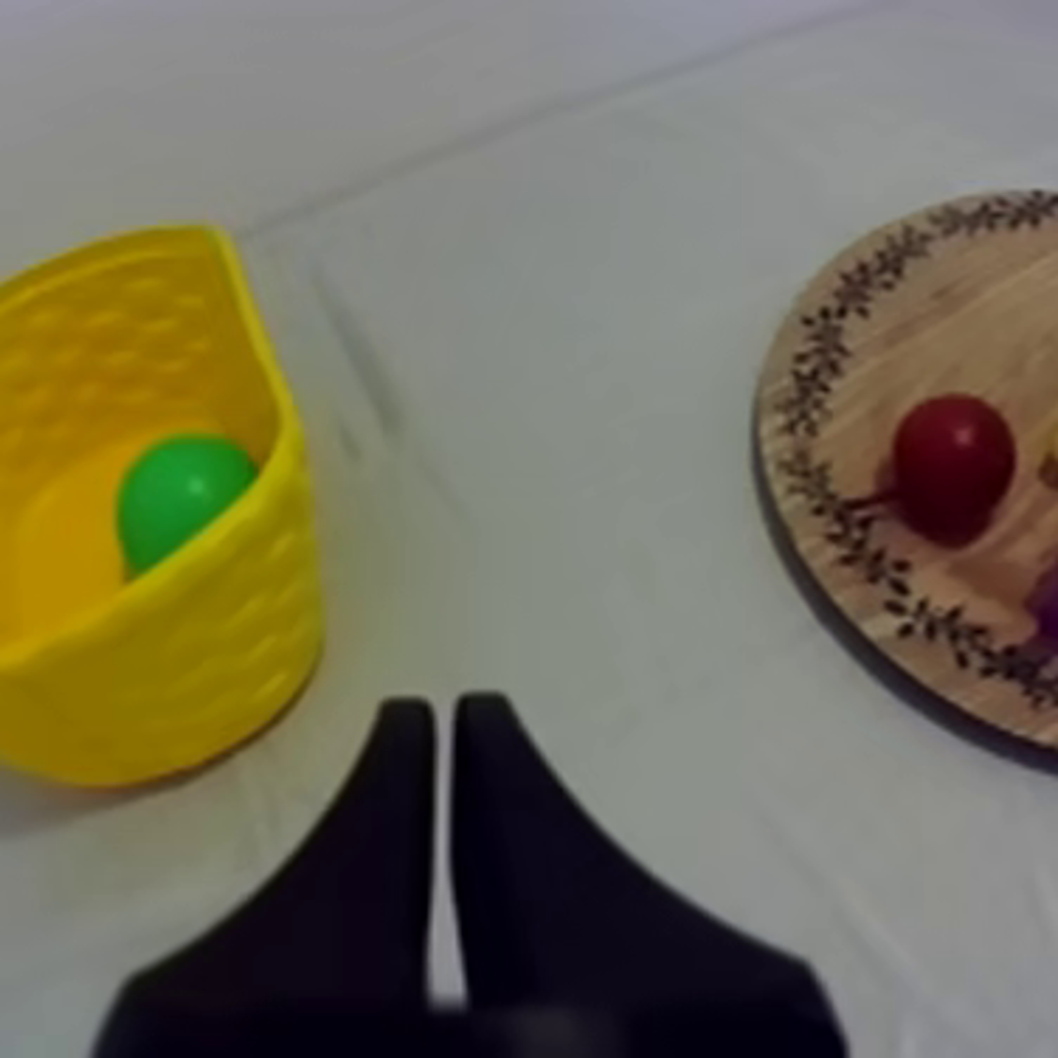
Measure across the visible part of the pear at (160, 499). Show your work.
Real span ≈ 6.2 cm
Edges: (118, 532), (235, 444)
Apparent span = sqrt((235 - 118)^2 + (532 - 444)^2) = 146 px
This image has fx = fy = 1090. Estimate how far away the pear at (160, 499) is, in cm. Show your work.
Depth = focal length * real span / apparent span = 1090 * 6.2 / 146 = 46.3 cm
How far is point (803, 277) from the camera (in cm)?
51.4
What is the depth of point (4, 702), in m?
0.346
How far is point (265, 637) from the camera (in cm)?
39.0
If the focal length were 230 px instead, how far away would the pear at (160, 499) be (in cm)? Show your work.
Depth = focal length * real span / apparent span = 230 * 6.2 / 146 = 9.8 cm
